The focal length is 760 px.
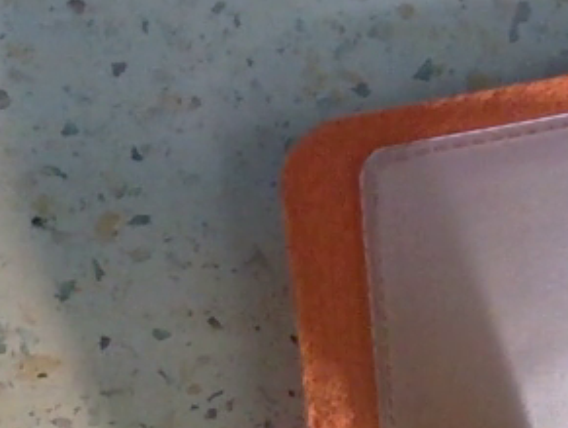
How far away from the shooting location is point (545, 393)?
0.103 meters

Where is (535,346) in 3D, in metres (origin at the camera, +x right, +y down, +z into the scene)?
(0.031, 0.017, 0.101)

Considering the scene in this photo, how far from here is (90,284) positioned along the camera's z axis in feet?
0.300

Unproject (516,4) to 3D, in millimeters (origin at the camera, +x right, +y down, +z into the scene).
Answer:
(29, -26, 103)

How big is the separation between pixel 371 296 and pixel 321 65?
0.095ft

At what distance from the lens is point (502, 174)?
0.097 m

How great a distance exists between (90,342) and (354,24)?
51 millimetres

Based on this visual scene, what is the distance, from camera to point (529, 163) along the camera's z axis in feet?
0.321

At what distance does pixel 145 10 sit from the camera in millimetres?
90

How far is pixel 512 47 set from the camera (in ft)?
0.341

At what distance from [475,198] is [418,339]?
0.018 meters

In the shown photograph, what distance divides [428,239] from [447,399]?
2.1 centimetres

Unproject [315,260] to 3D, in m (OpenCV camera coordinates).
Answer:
(0.003, 0.006, 0.090)

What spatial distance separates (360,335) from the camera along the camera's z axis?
9.3 cm

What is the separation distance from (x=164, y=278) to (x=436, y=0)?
48 millimetres

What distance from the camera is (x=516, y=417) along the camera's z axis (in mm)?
102

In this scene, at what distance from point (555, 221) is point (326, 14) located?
3.8 cm

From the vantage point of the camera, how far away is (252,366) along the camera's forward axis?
99 millimetres
